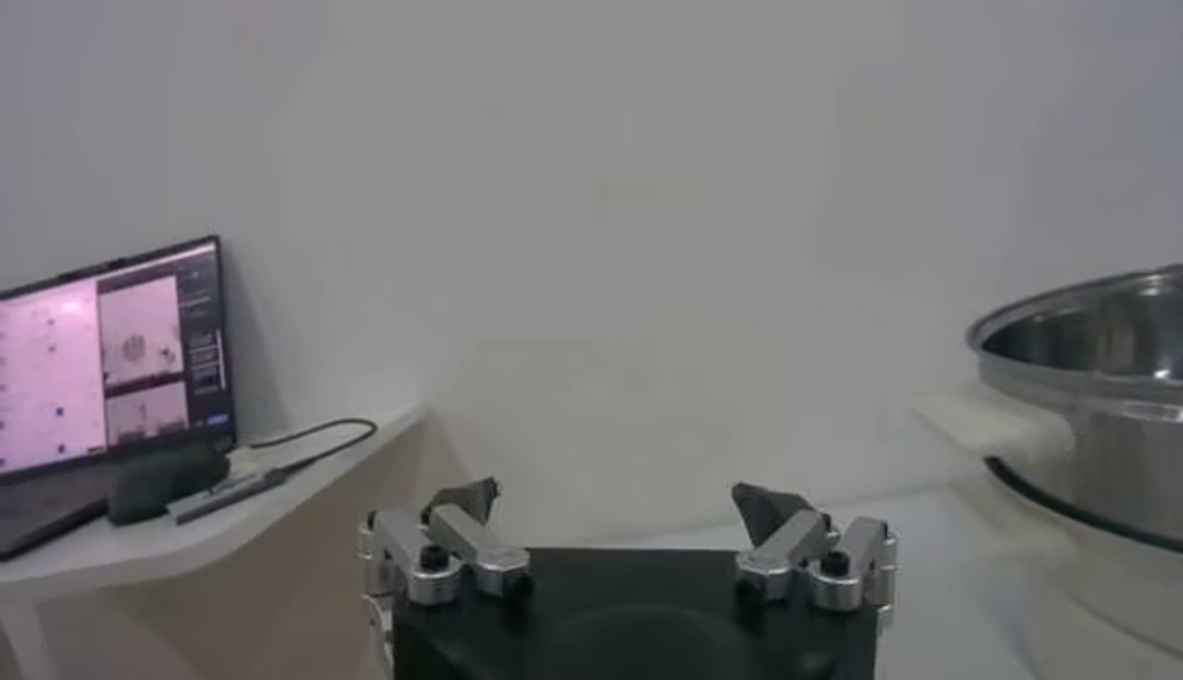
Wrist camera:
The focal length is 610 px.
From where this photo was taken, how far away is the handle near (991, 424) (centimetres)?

Roughly 31.4 cm.

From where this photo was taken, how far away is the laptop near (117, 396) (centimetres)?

Roughly 75.9 cm.

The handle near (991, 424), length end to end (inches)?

Approximately 3.3 in.

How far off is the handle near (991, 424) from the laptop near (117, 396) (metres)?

I get 0.919 m.

